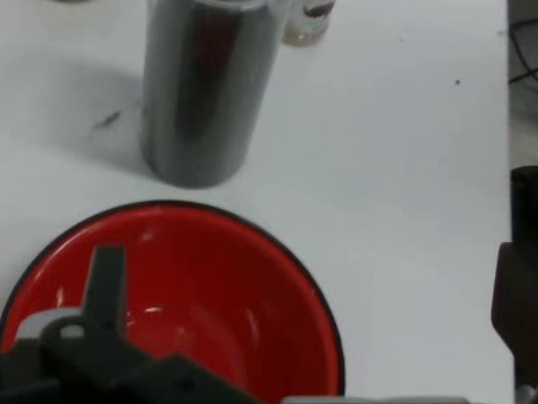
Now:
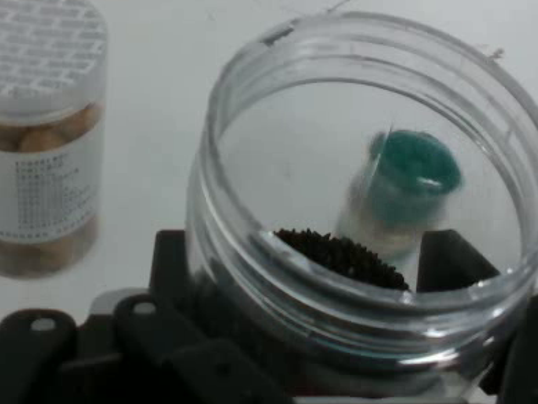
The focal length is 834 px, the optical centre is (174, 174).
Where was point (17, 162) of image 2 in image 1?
out of view
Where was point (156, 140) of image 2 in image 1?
out of view
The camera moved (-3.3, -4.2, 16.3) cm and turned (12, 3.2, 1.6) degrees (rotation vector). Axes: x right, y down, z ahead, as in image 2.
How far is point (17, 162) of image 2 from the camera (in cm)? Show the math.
Same point in image 1: out of view, so can't triangulate
Depth: about 31.8 cm
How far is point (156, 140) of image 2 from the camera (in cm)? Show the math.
Same point in image 1: out of view, so can't triangulate
Depth: about 44.4 cm
